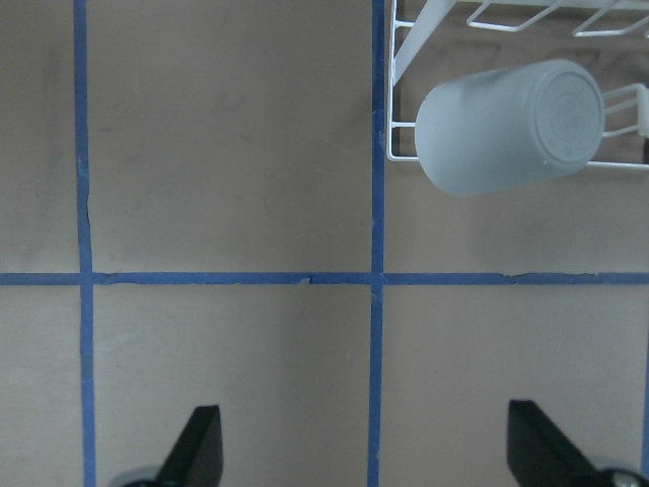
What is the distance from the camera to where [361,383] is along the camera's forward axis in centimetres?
39.9

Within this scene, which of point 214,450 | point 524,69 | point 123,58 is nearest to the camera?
point 214,450

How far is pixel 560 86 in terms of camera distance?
23.1 centimetres

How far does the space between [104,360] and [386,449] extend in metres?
0.249

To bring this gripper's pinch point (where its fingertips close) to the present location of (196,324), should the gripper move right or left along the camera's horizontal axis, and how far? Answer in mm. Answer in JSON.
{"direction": "left", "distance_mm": 120}

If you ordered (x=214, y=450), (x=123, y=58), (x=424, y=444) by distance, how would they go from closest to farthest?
(x=214, y=450) < (x=123, y=58) < (x=424, y=444)

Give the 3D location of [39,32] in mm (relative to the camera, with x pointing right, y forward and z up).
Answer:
(-229, 372, 168)

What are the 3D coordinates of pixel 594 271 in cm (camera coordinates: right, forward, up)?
(22.7, 39.8, -2.4)

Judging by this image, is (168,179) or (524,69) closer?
(524,69)

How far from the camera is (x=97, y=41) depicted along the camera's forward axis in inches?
14.73

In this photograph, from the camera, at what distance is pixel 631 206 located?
1.297 feet

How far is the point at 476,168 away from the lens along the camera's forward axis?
0.868ft

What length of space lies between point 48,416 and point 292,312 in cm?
22.2

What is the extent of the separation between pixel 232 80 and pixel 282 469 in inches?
12.84

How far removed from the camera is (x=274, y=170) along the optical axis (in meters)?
0.385

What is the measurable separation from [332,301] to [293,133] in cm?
14.2

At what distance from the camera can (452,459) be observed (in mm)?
405

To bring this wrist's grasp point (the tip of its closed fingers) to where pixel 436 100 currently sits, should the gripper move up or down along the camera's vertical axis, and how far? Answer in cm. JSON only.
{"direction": "up", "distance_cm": 14.4}

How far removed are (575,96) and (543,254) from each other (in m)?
0.191

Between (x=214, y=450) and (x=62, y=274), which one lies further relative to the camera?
(x=62, y=274)

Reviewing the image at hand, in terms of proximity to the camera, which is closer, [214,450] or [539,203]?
[214,450]

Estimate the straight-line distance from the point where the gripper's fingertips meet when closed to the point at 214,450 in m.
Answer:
0.050

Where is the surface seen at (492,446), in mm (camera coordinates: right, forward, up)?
(143, 406, -175)

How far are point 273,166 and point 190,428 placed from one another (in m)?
0.280

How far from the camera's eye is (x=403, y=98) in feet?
1.257

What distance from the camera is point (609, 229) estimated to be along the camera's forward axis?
0.396 meters

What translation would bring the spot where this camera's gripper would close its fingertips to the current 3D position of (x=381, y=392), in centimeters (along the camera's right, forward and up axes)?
(3.5, 24.0, -6.8)
